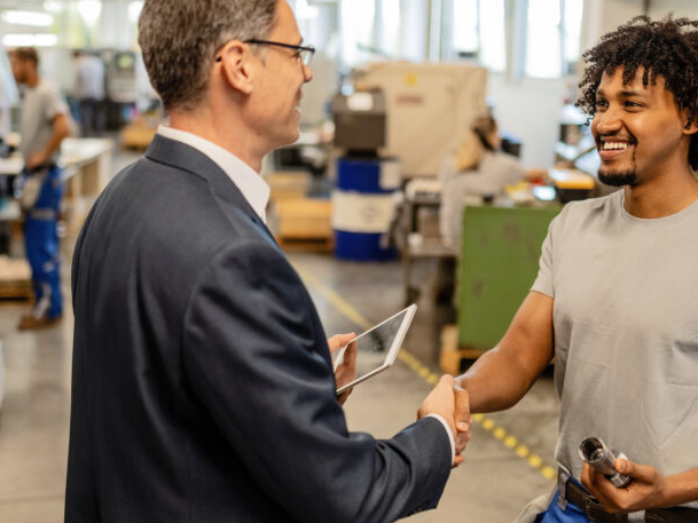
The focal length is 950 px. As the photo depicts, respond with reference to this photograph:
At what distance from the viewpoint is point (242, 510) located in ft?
4.22

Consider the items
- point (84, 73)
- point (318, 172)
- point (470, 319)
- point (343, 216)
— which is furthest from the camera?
point (84, 73)

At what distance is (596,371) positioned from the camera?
5.63 feet

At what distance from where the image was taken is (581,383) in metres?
1.75

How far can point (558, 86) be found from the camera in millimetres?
12733

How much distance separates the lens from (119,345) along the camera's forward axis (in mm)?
1270

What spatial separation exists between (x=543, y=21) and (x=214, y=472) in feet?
43.2

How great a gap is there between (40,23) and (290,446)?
2692 centimetres

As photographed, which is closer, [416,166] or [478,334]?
[478,334]

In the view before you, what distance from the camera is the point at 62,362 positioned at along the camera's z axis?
5749 millimetres

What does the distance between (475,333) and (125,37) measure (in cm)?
1887

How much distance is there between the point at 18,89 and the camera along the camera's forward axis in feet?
46.2

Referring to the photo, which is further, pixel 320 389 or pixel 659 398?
pixel 659 398

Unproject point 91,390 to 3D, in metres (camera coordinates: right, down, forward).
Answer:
(-0.37, 0.19, 1.36)

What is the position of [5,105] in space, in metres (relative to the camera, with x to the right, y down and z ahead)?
(-3.01, -1.37, 8.12)

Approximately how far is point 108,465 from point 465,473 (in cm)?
326

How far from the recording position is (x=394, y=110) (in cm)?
875

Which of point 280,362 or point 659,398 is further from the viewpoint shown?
point 659,398

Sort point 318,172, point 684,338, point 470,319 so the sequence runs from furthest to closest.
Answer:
point 318,172
point 470,319
point 684,338

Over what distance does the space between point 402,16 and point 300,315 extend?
1762cm

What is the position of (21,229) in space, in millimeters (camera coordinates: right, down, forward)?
(-3575, -349, 10137)

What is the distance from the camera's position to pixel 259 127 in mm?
1362

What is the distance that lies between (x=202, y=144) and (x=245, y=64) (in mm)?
127
